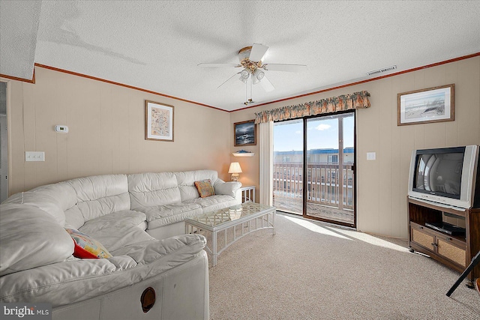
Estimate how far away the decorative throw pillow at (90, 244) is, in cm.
119.6
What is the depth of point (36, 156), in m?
2.580
